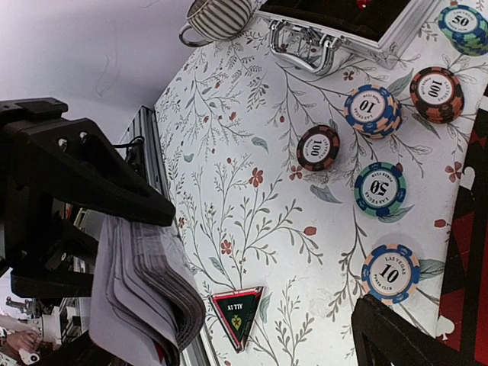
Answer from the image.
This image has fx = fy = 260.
Input: Across and up/down, how far is the striped cup at 217,17 from where the TCP is pointing? Reply in plain English.
Output: 2 in left and 7 in up, then it's aligned.
Input: How far is it, along the gripper's heading, from the fingertips to the striped cup at 217,17? Reply in plain English.
Output: I'd say 13 in.
